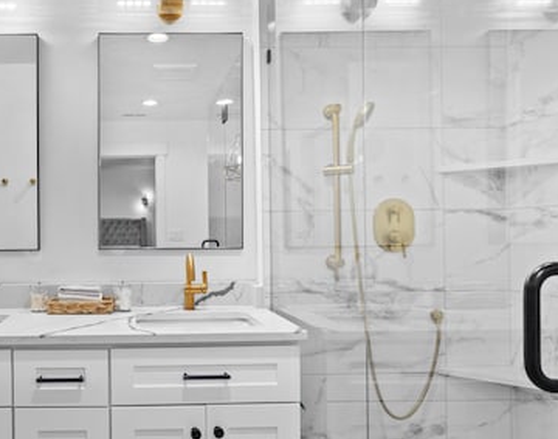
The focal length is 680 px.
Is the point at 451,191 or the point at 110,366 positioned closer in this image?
the point at 451,191

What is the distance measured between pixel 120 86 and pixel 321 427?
64.1 inches

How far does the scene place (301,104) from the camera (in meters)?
2.35

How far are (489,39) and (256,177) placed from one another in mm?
1792

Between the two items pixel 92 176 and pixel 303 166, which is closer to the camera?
pixel 303 166

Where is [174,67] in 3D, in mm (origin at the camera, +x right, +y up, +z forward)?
(-446, 644, 2869)

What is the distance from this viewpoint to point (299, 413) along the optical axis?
227 centimetres

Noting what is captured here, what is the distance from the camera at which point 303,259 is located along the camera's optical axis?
2.37 metres

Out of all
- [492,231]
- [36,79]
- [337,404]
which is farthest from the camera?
[36,79]

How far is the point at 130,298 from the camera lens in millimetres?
2774

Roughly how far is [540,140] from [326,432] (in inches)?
51.3

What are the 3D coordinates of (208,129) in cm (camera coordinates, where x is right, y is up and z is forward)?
(-30, 38, 287)

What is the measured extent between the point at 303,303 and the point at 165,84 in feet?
3.75

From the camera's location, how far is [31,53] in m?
2.80

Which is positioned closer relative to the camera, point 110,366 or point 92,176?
point 110,366

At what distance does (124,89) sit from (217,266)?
85cm

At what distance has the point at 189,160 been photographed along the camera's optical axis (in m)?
2.85

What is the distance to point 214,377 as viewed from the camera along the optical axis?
2220 millimetres

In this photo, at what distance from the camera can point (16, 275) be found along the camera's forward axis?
9.18 feet

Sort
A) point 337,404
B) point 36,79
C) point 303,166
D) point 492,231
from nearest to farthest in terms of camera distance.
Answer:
point 492,231
point 337,404
point 303,166
point 36,79

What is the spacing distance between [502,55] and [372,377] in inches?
34.8

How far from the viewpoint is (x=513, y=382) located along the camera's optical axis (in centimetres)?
113

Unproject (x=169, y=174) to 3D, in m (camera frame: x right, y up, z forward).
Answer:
(-0.46, 0.19, 2.85)
